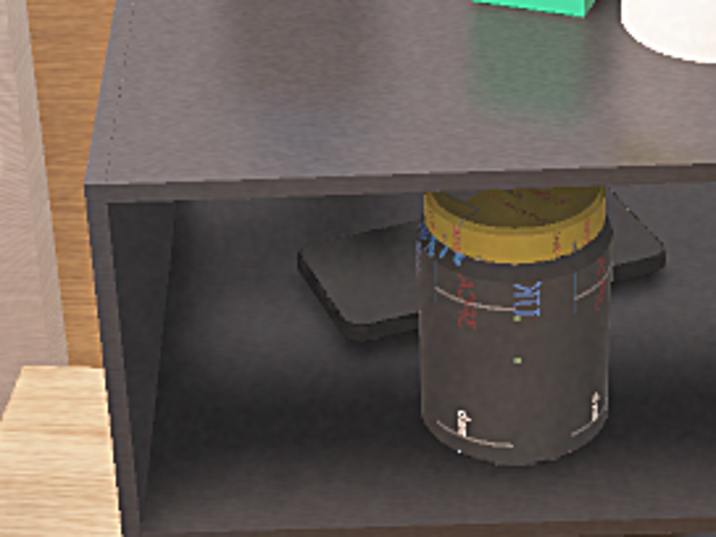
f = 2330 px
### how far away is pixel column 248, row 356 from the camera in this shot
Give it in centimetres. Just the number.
96

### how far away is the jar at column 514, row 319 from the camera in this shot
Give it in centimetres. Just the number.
85

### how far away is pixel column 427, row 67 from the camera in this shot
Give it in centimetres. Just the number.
84

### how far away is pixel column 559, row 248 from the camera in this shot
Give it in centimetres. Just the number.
84

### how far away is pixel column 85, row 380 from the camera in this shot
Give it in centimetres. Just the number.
174

